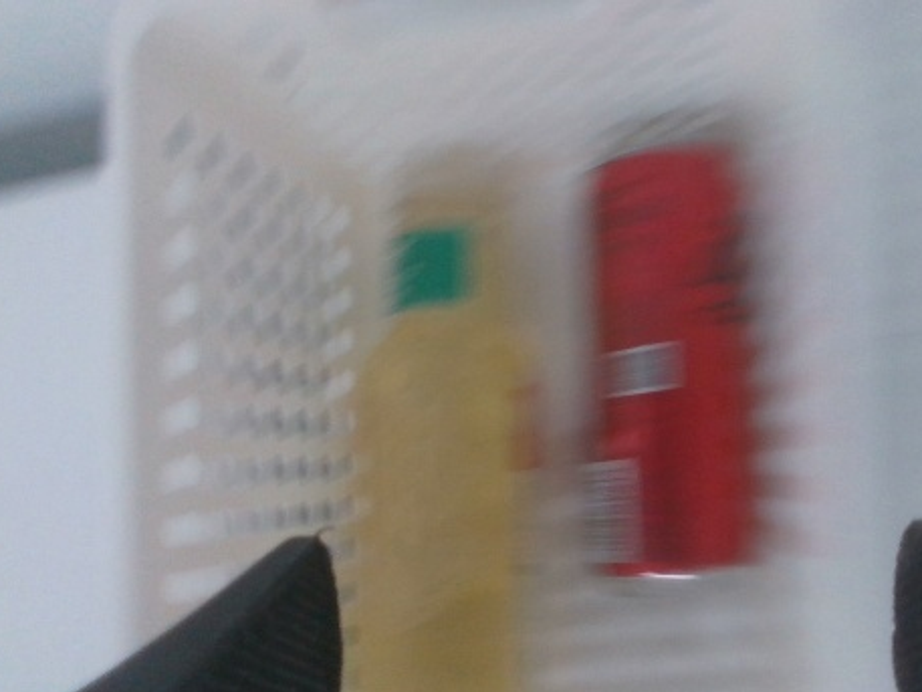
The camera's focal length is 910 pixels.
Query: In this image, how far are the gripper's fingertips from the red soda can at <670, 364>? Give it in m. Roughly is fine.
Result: ~0.19 m.
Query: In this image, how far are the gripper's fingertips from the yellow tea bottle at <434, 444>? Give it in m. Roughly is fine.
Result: ~0.20 m.
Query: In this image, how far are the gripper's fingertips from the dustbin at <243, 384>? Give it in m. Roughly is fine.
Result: ~0.21 m.
